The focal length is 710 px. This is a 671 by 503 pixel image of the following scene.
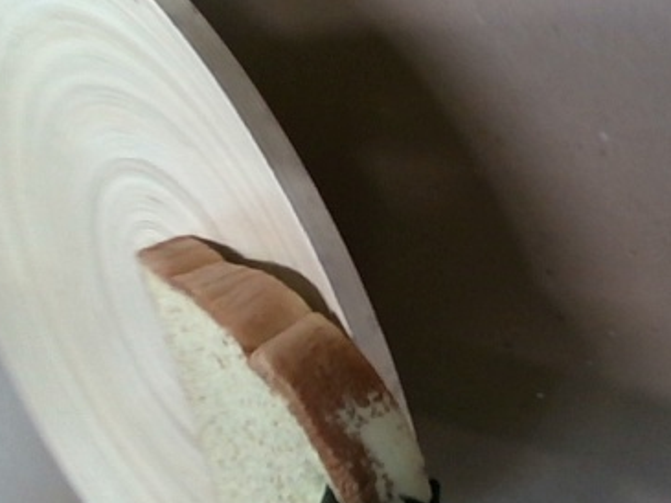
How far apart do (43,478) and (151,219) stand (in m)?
0.354

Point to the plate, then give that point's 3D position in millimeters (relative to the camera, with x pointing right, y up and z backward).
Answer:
[61,167], at (-99, 30, -275)

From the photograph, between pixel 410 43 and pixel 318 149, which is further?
pixel 318 149

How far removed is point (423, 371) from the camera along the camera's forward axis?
20.9 centimetres

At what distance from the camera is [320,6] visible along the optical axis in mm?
188

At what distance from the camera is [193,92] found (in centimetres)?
18.9

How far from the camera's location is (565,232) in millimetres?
160

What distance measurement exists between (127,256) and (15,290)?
10.0 cm

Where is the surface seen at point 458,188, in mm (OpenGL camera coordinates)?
(31, 16, -177)

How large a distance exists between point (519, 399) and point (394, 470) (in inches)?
2.35

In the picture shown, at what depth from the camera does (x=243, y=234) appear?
0.666 feet

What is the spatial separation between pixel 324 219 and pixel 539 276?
0.177ft

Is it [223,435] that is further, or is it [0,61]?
[0,61]

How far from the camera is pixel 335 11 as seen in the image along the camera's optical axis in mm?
185

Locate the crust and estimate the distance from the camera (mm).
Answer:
(346, 435), 141 mm

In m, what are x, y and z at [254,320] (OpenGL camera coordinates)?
(-0.019, -0.016, -0.174)

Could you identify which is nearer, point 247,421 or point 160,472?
point 247,421

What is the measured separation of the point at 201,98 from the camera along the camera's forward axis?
0.186 meters

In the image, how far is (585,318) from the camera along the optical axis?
0.164 m
